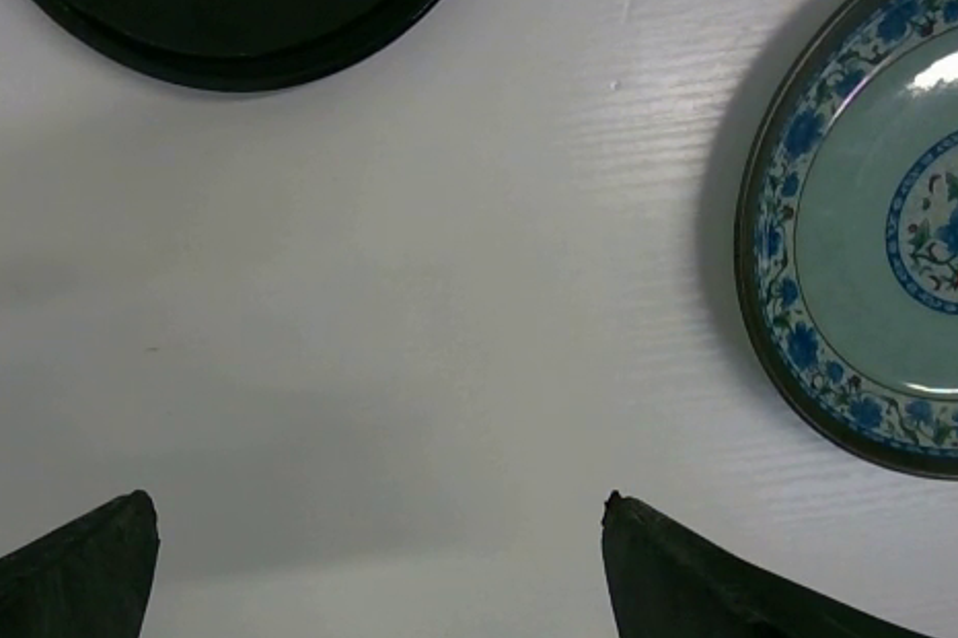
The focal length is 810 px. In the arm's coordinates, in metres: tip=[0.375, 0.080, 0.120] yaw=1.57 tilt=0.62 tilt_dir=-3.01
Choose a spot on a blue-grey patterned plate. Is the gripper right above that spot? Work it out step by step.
Blue-grey patterned plate: pixel (901, 208)
Spot straight below the gripper: (421, 387)
Gap right in the image ≈ 0.135 m
Gap up in the image ≈ 0.054 m
Image right, in the arm's axes = (cos(yaw), sin(yaw)) = (cos(1.57), sin(1.57)) = (0.001, 1.000)
Image up, in the arm's axes = (-sin(yaw), cos(yaw)) = (-1.000, 0.001)
Move = gap right × image right + gap up × image up = 0.135 × (0.001, 1.000) + 0.054 × (-1.000, 0.001) = (-0.054, 0.135) m
Target = tip + move = (0.375, 0.080) + (-0.054, 0.135) = (0.321, 0.215) m
Distance to move = √((-0.054)² + 0.135²) = 0.145 m
Lined up (within 0.02 m)? 0.145 ≥ 0.02, so no
